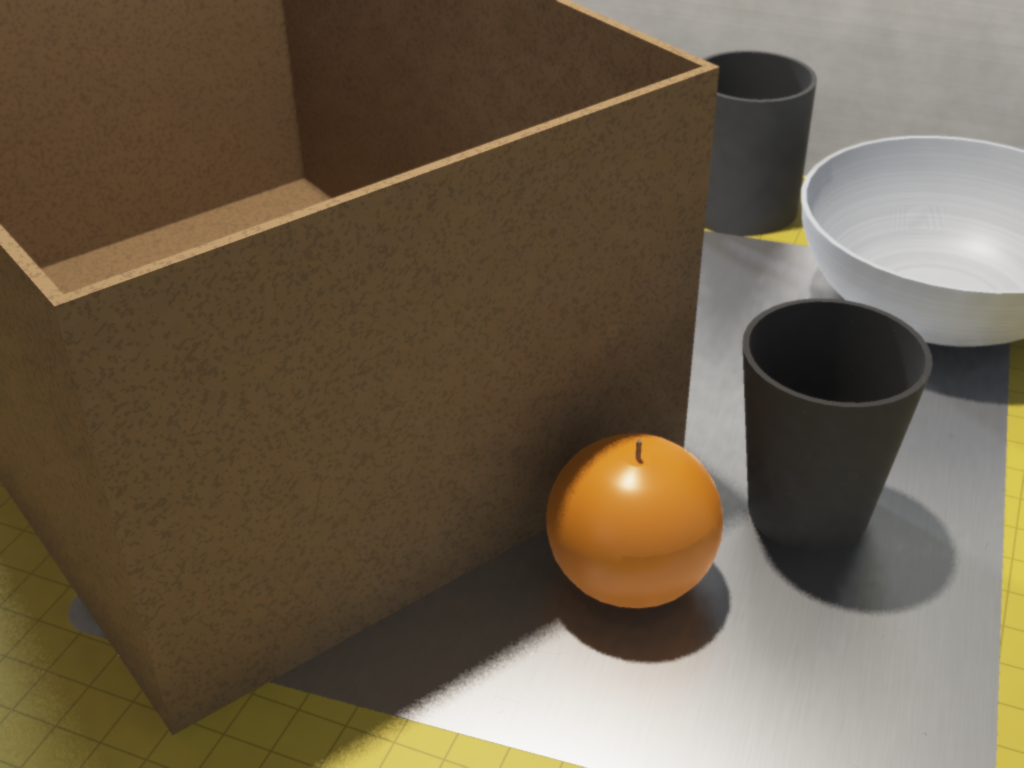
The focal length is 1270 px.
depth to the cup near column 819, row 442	0.57 m.
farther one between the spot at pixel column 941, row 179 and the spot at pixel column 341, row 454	The spot at pixel column 941, row 179.
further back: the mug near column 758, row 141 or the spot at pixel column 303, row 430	The mug near column 758, row 141.
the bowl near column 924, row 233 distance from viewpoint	0.84 m.
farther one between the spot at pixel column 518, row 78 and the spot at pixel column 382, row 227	The spot at pixel column 518, row 78.
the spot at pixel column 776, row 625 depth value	0.59 m.
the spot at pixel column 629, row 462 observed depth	0.57 m.
